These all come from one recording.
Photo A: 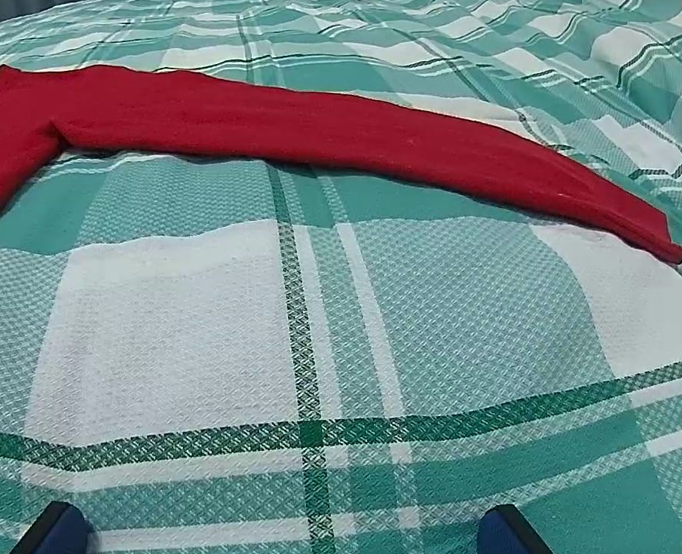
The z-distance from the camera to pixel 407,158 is 19 centimetres.
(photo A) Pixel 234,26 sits 48 centimetres from the camera.
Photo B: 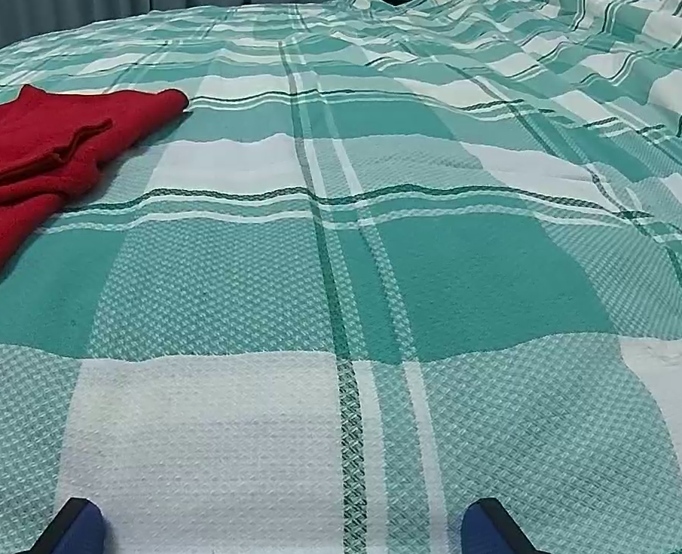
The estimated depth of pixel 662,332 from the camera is 13 centimetres.
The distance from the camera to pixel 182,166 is 19 centimetres.
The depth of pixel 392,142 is 23 centimetres.
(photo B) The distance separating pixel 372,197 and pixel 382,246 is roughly 4 centimetres.
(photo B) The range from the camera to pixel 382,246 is 14 centimetres.
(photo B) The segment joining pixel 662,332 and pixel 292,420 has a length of 12 centimetres.
